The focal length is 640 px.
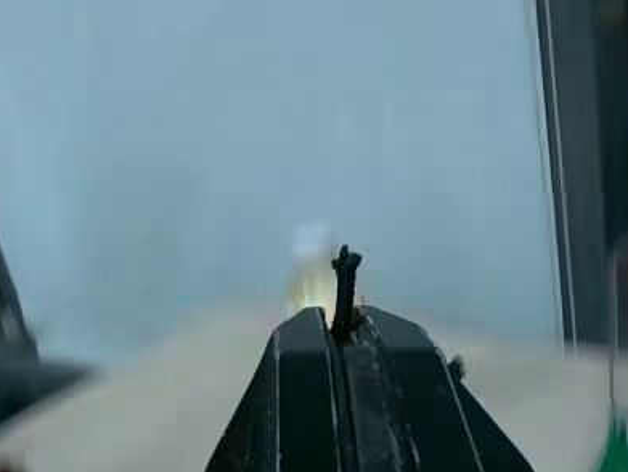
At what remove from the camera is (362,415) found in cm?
6.8

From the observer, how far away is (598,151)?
664mm

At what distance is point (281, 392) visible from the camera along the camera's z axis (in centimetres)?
7.0

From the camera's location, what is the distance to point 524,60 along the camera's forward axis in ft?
2.135

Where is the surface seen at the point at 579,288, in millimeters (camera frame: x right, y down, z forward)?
(281, 56, 687)

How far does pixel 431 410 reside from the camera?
6.9 centimetres

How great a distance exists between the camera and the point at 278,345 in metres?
0.080

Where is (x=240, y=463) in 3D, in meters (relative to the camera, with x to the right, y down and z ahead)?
(-0.008, 0.023, 0.063)

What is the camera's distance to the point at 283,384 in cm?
7.1

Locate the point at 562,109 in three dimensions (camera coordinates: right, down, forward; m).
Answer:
(0.248, -0.125, 0.653)

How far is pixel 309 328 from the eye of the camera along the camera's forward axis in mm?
87

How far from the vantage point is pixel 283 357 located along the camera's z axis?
2.99 inches
